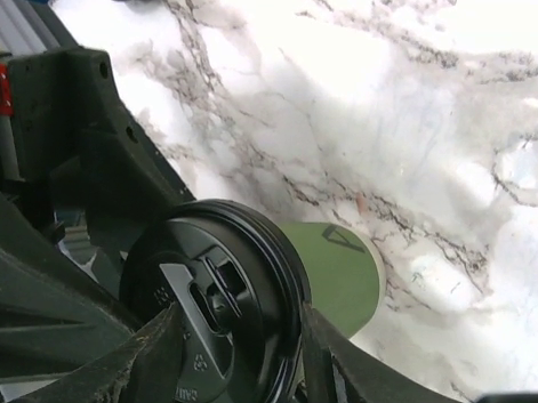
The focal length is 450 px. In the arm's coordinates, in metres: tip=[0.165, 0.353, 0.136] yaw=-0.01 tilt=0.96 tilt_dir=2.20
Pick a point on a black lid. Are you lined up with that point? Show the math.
Black lid: pixel (216, 258)
Where the gripper would land if lowered vertically: (240, 317)
Gap right in the image ~ -0.008 m
Gap up in the image ~ 0.019 m
Image right, in the arm's axes = (cos(yaw), sin(yaw)) = (cos(-0.01), sin(-0.01)) = (1.000, -0.010)
Image up, in the arm's axes = (-sin(yaw), cos(yaw)) = (0.010, 1.000)
Move = gap right * image right + gap up * image up = -0.008 * (1.000, -0.010) + 0.019 * (0.010, 1.000) = (-0.008, 0.019) m
New position = tip + move = (0.165, 0.353) + (-0.008, 0.019) = (0.157, 0.372) m
Length of the move = sqrt((-0.008)**2 + 0.019**2) = 0.021 m
Lined up (within 0.02 m)? 0.021 >= 0.02, so no
